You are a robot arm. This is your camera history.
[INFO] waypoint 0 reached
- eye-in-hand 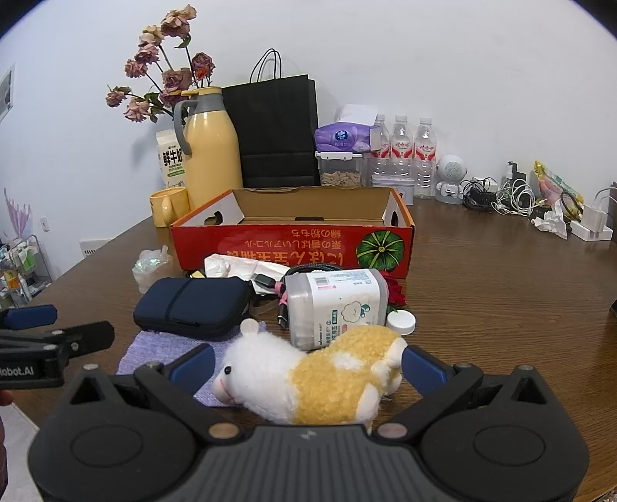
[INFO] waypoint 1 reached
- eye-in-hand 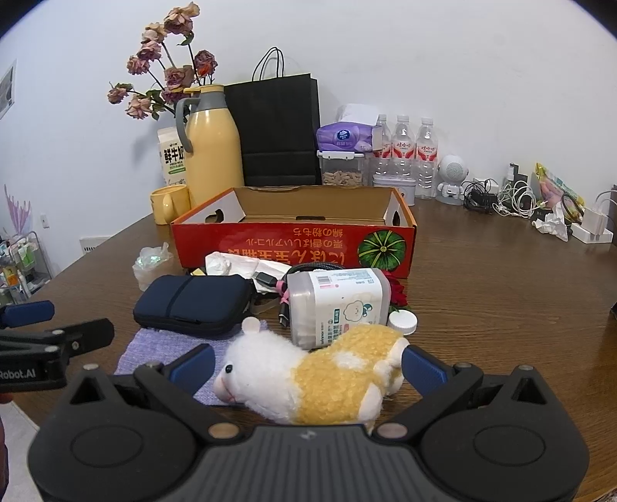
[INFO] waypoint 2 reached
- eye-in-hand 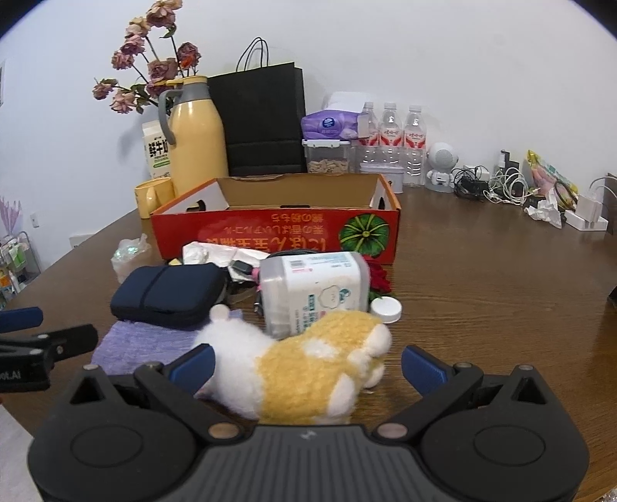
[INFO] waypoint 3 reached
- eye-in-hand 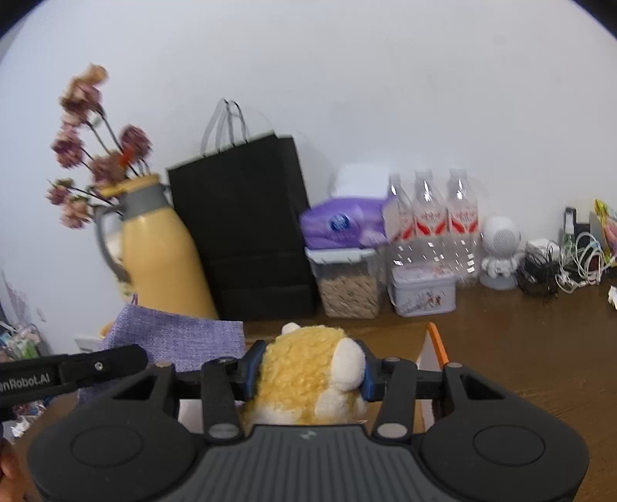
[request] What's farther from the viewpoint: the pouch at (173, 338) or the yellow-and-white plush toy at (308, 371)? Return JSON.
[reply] {"answer": "pouch"}
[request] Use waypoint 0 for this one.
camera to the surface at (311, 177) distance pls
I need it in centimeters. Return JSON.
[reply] {"answer_cm": 69.2}
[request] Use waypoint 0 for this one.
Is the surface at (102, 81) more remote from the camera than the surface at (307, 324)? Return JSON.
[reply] {"answer": true}
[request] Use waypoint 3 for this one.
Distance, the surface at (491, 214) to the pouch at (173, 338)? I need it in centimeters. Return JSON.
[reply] {"answer_cm": 57.4}
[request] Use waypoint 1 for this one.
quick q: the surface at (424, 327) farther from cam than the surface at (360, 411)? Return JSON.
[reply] {"answer": true}
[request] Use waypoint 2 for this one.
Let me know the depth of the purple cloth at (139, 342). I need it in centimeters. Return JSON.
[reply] {"answer_cm": 23.0}
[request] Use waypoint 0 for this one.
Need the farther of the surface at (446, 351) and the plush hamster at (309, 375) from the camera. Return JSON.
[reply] {"answer": "surface at (446, 351)"}
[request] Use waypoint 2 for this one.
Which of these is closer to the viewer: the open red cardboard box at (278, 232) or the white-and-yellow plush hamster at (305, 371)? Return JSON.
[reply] {"answer": "white-and-yellow plush hamster"}
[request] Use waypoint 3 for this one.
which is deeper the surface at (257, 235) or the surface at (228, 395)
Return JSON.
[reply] {"answer": "surface at (257, 235)"}
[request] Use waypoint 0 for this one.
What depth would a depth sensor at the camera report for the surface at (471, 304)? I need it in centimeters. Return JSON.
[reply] {"answer_cm": 30.1}
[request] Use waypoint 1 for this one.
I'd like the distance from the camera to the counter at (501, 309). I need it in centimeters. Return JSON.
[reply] {"answer_cm": 28.9}
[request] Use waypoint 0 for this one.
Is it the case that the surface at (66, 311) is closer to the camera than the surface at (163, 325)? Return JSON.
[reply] {"answer": false}
